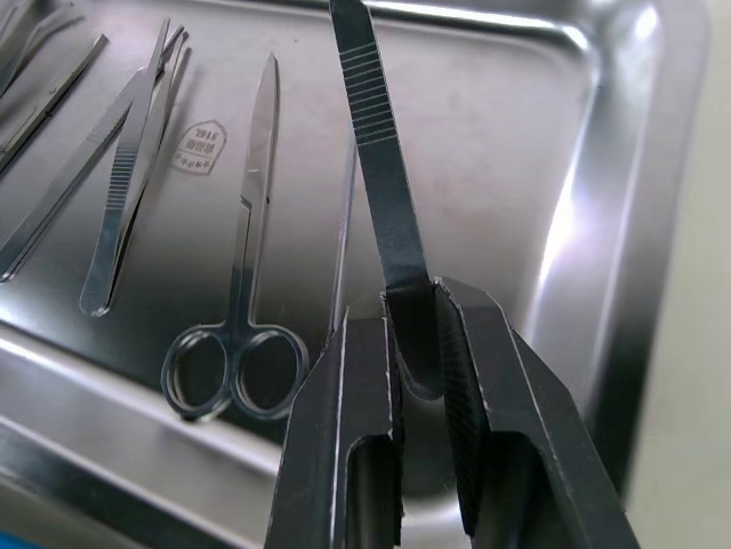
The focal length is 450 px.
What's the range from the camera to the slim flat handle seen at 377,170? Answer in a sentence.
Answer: That's 103 mm.
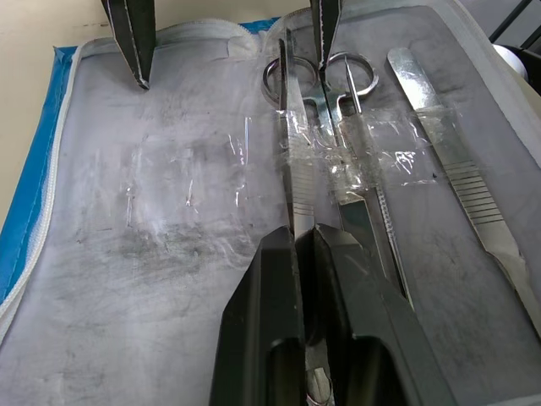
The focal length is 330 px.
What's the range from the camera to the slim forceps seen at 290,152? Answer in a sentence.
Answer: That's 115 mm.
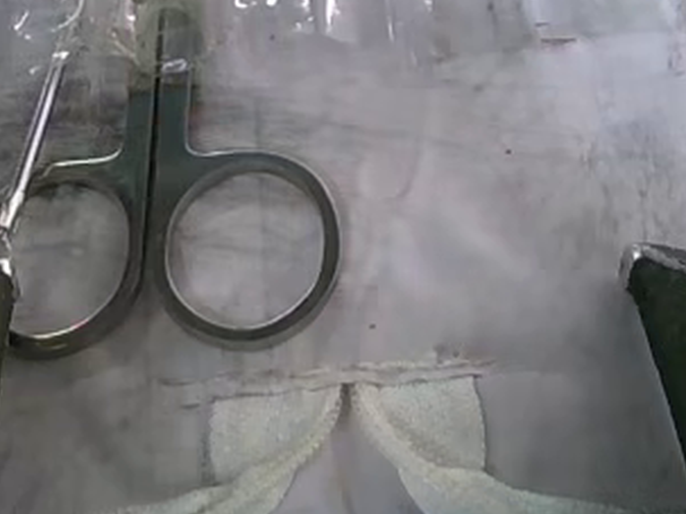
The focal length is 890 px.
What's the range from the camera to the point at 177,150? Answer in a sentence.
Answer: That's 113 mm.
